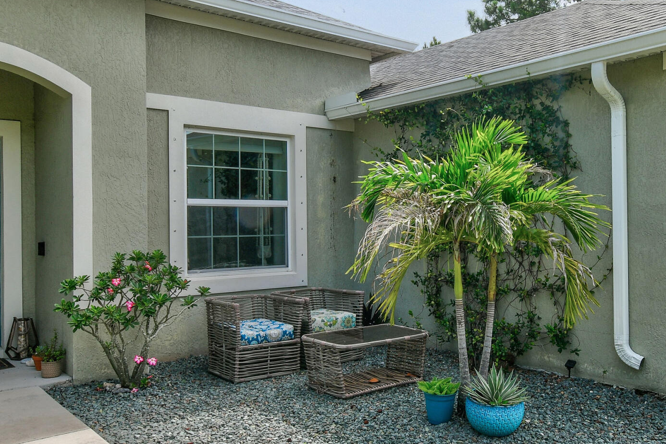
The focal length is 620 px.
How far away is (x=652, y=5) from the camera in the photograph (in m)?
6.62

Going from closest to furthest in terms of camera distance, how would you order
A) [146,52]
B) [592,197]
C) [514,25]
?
[592,197]
[146,52]
[514,25]

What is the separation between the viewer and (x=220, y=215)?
6.70 meters

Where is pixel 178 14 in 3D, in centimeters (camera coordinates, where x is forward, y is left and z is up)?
(634, 147, 203)

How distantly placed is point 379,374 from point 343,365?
0.41m

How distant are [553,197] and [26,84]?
515 cm

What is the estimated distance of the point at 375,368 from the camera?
5.61 metres

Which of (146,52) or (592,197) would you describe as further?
(146,52)

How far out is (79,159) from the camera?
5.53 m

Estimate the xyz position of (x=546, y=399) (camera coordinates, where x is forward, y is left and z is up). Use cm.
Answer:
(480, -172, -141)

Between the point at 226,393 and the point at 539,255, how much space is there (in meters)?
2.96

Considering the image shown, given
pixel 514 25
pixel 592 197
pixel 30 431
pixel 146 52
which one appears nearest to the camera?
pixel 30 431

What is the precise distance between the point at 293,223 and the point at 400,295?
4.76 feet

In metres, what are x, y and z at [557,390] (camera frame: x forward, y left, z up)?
(5.02, -1.89, -1.40)

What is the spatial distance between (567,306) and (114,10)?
463 cm

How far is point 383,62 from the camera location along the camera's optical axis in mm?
9818

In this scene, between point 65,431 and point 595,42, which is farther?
point 595,42

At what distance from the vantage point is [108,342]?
5.48 metres

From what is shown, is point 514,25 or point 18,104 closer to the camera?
point 18,104

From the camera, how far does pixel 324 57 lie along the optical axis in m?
7.40

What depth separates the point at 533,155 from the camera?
5556 millimetres

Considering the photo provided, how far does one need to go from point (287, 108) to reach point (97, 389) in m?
3.48

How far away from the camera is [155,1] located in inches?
244
